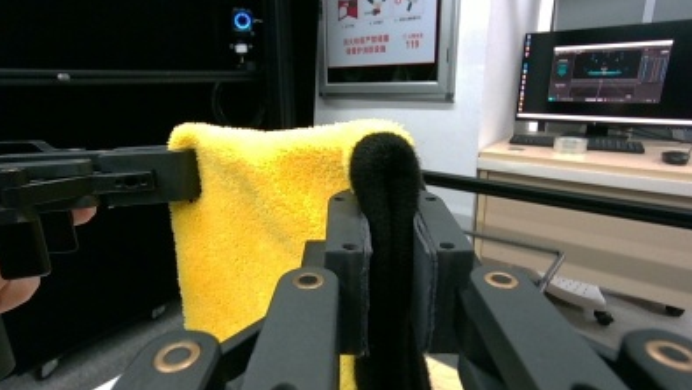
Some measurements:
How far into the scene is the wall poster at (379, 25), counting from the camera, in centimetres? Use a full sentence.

The camera sees the wall poster at (379, 25) at a depth of 146.3 centimetres.

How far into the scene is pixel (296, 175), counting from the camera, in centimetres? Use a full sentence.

The camera sees pixel (296, 175) at a depth of 14.5 centimetres.

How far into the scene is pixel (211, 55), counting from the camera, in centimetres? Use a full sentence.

The camera sees pixel (211, 55) at a depth of 139.7 centimetres.

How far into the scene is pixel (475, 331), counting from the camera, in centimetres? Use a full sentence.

The camera sees pixel (475, 331) at a depth of 7.0 centimetres.

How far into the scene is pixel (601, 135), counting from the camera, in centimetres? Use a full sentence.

The camera sees pixel (601, 135) at a depth of 152.0 centimetres.

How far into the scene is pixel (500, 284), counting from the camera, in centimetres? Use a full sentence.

The camera sees pixel (500, 284) at a depth of 6.9 centimetres.

